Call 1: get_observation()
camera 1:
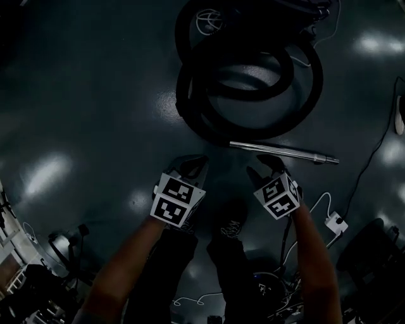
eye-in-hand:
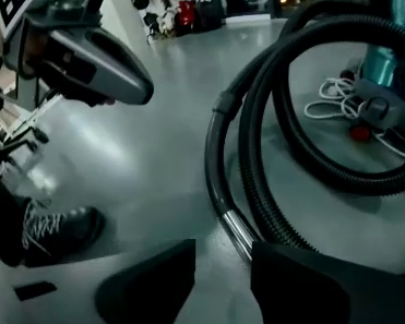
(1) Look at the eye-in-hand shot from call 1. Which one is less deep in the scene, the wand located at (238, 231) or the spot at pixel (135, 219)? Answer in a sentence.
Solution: From the camera's viewpoint, the closer of the wand located at (238, 231) and the spot at pixel (135, 219) is the wand located at (238, 231).
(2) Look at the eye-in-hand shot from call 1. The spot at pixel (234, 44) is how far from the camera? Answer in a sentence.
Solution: The spot at pixel (234, 44) appears at a camera distance of 105.3 cm.
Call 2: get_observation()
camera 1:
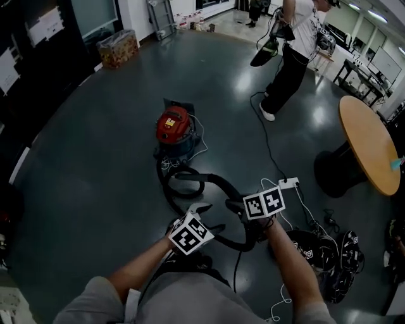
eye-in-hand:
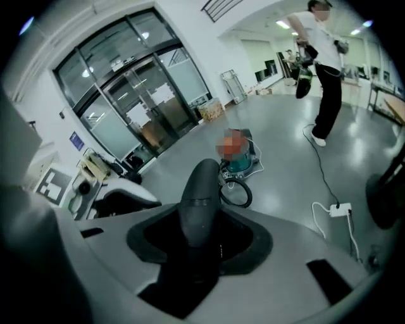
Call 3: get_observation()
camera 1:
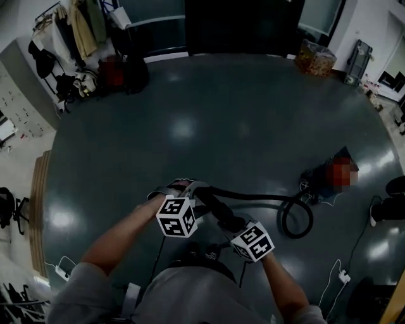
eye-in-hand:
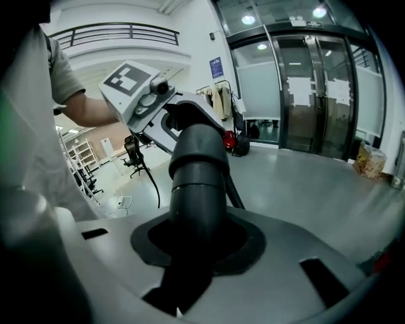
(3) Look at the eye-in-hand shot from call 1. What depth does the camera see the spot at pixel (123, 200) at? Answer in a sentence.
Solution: From the lens, the spot at pixel (123, 200) is about 36.4 cm away.
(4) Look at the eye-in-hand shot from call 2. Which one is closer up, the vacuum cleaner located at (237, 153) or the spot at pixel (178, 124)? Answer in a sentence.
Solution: Looking at the vacuum cleaner located at (237, 153) and the spot at pixel (178, 124), what sits nearer the lens is the vacuum cleaner located at (237, 153).
